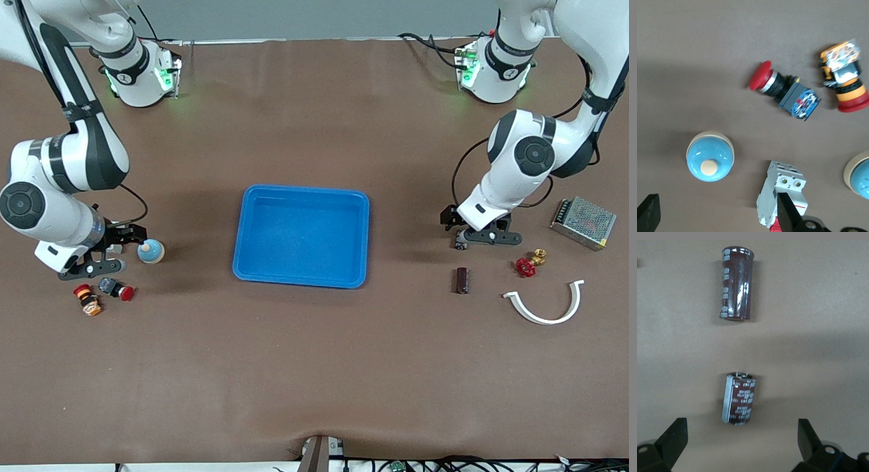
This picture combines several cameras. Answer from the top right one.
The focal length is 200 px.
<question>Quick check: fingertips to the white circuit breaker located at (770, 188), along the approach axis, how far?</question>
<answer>0.086 m</answer>
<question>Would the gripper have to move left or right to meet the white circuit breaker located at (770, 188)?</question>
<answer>right</answer>
